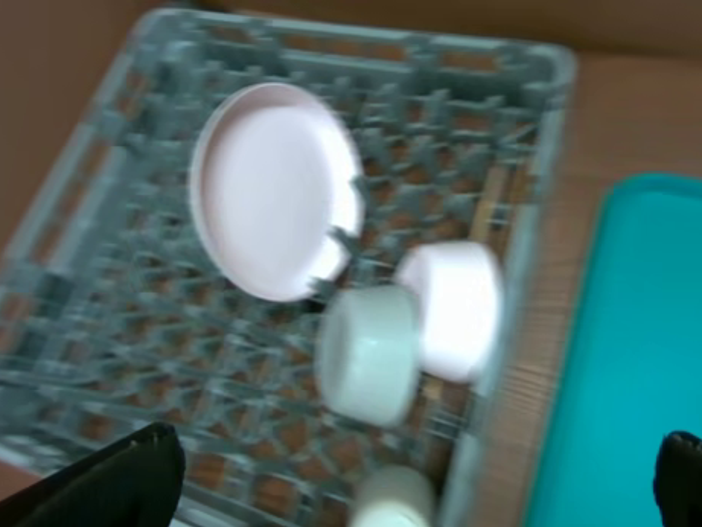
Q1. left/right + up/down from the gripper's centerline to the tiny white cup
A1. 1.8 centimetres left and 22.2 centimetres down to line up with the tiny white cup.

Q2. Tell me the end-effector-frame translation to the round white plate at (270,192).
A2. In the end effector's own frame, reaching the round white plate at (270,192) takes a move of 13.3 centimetres left, 5.5 centimetres down and 35.4 centimetres forward.

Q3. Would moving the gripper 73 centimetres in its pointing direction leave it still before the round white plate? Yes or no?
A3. no

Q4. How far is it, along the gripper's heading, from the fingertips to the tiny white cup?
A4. Still 16.2 centimetres.

